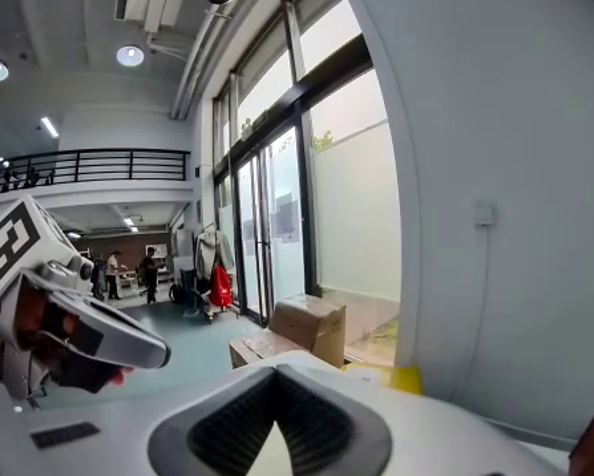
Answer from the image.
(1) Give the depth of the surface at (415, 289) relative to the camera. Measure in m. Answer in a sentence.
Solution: Measured from the camera, the surface at (415, 289) is 0.864 m away.
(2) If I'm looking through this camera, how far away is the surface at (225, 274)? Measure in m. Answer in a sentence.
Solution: The distance between the lens and the surface at (225, 274) is 2.779 m.
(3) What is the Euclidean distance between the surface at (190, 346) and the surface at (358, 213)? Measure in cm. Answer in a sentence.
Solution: In the real scene, the surface at (190, 346) and the surface at (358, 213) are separated by 230.7 cm, point to point.
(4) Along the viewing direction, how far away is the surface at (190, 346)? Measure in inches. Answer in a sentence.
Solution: The surface at (190, 346) is at a depth of 77.7 in.
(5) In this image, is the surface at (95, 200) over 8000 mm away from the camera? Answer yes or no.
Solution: no
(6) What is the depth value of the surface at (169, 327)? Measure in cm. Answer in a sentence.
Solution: The surface at (169, 327) is at a depth of 247.5 cm.
